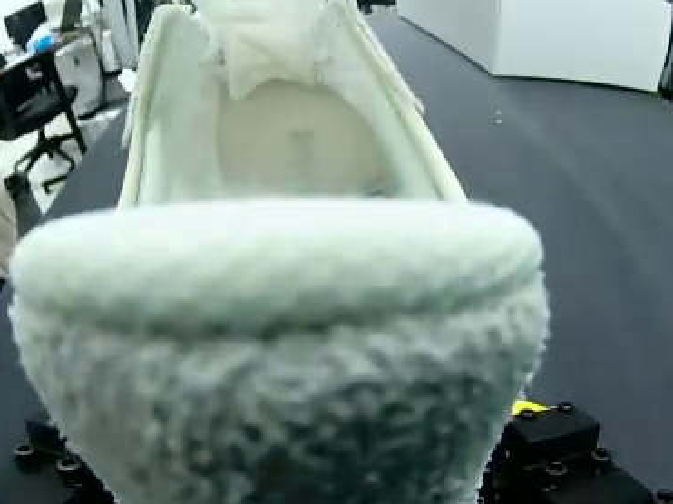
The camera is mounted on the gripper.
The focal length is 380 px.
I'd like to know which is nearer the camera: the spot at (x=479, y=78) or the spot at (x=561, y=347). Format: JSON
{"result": "spot at (x=561, y=347)"}

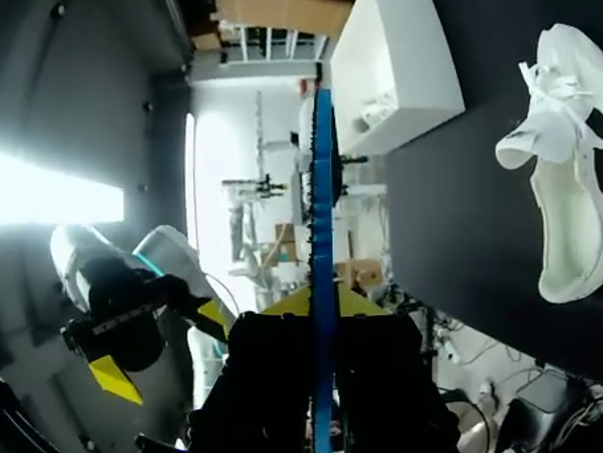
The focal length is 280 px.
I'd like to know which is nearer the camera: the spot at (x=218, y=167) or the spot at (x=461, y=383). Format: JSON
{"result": "spot at (x=461, y=383)"}

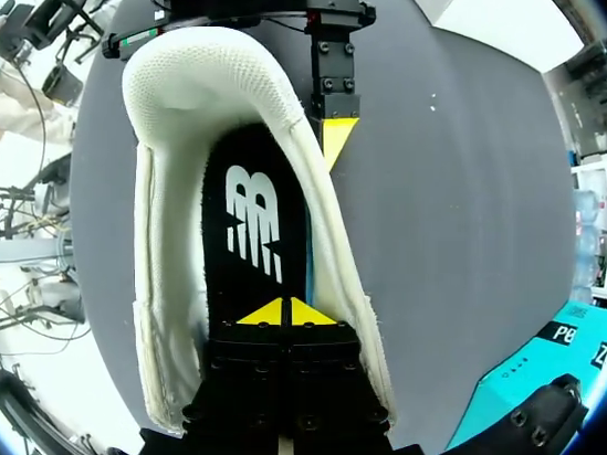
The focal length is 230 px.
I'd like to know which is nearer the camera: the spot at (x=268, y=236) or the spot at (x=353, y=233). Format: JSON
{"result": "spot at (x=268, y=236)"}

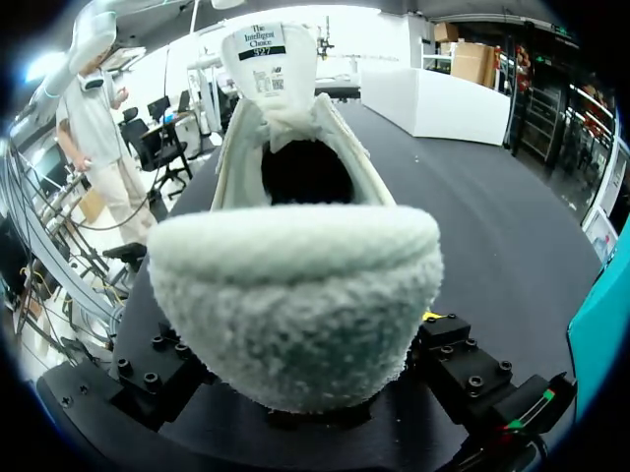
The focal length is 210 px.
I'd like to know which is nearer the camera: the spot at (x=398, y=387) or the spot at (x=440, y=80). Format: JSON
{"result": "spot at (x=398, y=387)"}

